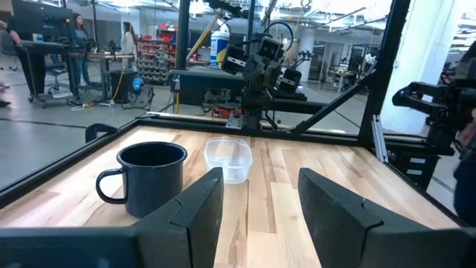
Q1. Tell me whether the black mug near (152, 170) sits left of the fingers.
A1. yes

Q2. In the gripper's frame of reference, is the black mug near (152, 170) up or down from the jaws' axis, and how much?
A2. 99 millimetres down

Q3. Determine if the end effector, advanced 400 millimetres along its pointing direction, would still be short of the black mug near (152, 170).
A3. no

